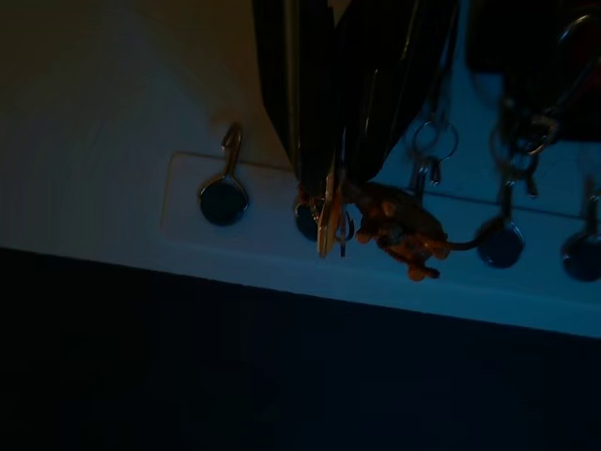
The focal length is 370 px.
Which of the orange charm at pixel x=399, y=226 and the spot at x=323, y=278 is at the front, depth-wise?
the orange charm at pixel x=399, y=226
